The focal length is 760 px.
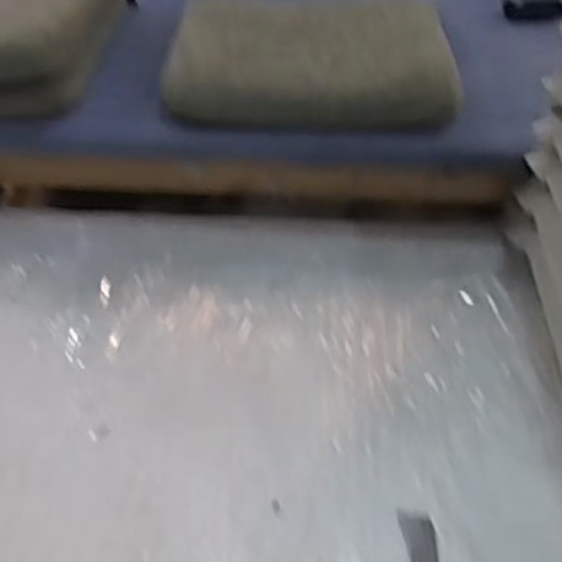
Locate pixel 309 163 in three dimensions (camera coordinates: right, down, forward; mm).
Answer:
(41, -169, 1093)

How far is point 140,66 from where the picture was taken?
3.830ft

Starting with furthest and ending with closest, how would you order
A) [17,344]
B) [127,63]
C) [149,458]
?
[127,63]
[17,344]
[149,458]

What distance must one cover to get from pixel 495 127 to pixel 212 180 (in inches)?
16.95

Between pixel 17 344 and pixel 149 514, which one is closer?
pixel 149 514

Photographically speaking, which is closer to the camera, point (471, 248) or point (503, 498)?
point (503, 498)

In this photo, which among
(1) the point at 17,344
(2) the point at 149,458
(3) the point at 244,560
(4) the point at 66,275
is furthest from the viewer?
(4) the point at 66,275

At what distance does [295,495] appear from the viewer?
2.689 ft

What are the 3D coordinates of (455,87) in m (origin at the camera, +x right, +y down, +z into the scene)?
(0.246, -0.273, 1.072)

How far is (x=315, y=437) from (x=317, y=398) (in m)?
0.056

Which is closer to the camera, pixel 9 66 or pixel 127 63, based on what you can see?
pixel 9 66

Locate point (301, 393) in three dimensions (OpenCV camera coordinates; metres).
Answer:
(0.024, 0.133, 0.920)

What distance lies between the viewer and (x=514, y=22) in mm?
1384

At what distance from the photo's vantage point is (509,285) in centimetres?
104.7

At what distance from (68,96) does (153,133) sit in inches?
5.25

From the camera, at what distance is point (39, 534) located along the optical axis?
776 millimetres

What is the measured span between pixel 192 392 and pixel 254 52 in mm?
509

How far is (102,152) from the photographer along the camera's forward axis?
1098 millimetres

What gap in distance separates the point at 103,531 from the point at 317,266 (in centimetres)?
46.2

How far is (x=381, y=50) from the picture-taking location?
3.693ft

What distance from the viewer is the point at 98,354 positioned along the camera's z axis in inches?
37.92

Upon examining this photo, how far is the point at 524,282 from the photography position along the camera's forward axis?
1046 millimetres

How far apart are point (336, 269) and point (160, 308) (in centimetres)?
25.1
